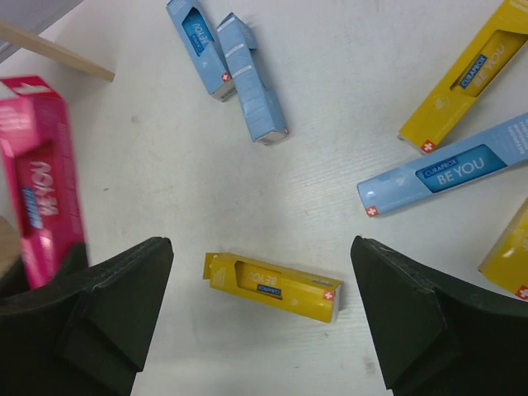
To be level with the long magenta-red toothpaste carton at <35, 139>, the gripper must still advance 9.6 cm.
The light blue carton at <196, 33> lies ahead of the gripper tips, along the gripper axis, by 36.7 cm.
